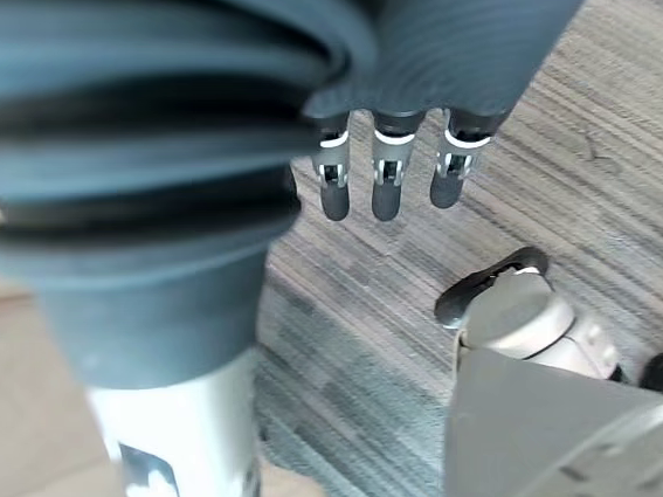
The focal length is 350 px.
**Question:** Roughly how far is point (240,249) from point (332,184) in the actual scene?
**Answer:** 11.7 cm

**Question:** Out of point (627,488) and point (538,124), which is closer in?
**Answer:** Point (627,488)

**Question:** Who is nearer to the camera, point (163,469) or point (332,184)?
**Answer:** Point (163,469)

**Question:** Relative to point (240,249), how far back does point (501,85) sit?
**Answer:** 2.1 cm

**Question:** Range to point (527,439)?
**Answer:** 16.7 cm

